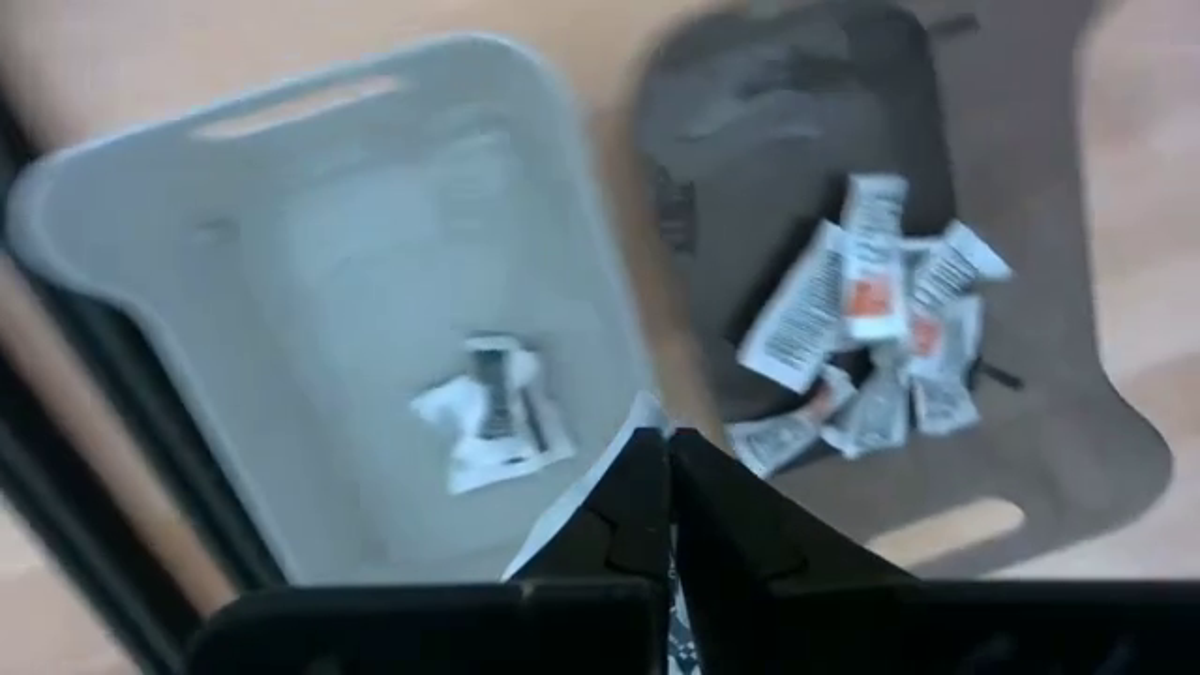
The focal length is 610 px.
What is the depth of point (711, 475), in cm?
8.5
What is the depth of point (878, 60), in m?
0.225
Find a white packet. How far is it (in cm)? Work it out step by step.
Pixel: (784, 347)
Endpoints: (769, 377), (843, 255)
Apparent size = sqrt((843 - 769)^2 + (377 - 255)^2) = 143 px
Physical size: about 5.4 cm
Depth = focal length * physical size / apparent size = 610 * 5.4 / 143 = 23.0 cm
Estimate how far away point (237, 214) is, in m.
0.220
